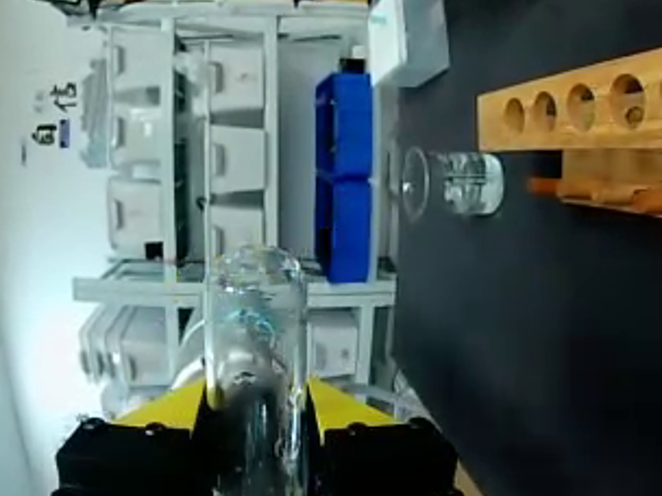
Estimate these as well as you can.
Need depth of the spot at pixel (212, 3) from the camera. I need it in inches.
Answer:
~62.4 in
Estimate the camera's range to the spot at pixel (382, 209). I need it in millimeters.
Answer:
~2278 mm
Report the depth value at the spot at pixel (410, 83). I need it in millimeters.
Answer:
~591 mm
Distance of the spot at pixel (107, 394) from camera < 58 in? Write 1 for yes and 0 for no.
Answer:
0
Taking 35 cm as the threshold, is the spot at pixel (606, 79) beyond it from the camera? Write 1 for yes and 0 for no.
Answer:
0
